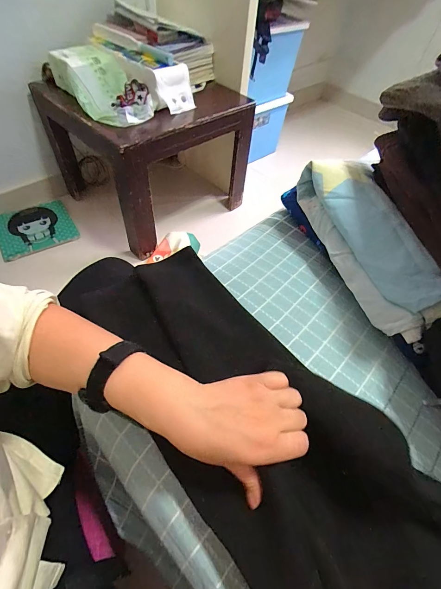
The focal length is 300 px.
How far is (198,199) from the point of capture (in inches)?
52.98

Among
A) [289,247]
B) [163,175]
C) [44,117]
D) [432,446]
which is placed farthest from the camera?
[163,175]

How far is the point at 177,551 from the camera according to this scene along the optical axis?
1.082ft

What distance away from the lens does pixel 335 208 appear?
0.481 m

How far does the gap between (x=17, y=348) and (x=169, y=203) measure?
108.2 centimetres

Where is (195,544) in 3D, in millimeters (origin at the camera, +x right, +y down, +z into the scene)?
(-26, 264, 322)

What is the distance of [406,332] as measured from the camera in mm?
411

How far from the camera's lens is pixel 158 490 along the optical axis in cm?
34.8

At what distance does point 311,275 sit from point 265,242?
0.114 meters

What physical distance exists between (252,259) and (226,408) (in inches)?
13.02

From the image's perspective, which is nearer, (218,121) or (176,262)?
(176,262)

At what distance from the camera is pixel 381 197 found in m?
0.476

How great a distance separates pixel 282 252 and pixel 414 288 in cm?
22.6

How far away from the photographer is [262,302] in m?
0.497

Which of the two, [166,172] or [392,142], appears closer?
[392,142]

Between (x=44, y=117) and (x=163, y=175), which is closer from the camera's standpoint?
(x=44, y=117)

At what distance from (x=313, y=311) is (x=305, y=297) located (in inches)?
1.10

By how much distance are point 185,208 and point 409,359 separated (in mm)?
1078

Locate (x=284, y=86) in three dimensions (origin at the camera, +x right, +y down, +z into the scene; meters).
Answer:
(0.294, -0.961, 1.404)

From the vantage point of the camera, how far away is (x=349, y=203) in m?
0.477

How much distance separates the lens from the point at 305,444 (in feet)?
0.920

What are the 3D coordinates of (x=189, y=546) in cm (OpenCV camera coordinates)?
(-3.3, 26.7, 32.3)

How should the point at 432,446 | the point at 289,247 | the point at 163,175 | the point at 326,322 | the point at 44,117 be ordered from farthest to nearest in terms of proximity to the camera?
the point at 163,175 → the point at 44,117 → the point at 289,247 → the point at 326,322 → the point at 432,446
